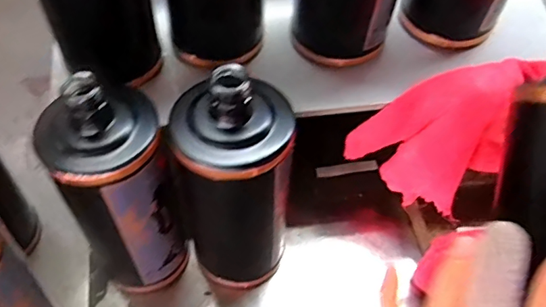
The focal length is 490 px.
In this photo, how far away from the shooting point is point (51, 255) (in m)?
0.431

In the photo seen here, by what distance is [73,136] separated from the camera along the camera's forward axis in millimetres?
300

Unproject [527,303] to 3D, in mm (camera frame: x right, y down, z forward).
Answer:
(121, 73, 239)

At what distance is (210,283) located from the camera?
16.65 inches

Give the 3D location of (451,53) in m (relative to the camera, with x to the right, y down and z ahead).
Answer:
(0.148, -0.080, 0.445)

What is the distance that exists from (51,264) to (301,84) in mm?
273

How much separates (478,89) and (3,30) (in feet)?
1.677

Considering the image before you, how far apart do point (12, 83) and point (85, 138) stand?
12.19 inches

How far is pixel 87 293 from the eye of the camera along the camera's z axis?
1.357 feet

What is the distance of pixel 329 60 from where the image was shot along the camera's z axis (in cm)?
41.7

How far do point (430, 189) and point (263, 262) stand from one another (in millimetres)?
150

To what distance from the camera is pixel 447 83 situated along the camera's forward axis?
15.02 inches

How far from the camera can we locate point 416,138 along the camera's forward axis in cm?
40.7

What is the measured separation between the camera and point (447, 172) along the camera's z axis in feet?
1.335

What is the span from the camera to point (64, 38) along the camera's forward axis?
37.2 centimetres

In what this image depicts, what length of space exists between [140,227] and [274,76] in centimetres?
17.7

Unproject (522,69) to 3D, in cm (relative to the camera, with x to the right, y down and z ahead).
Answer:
(18.3, -5.8, 39.5)
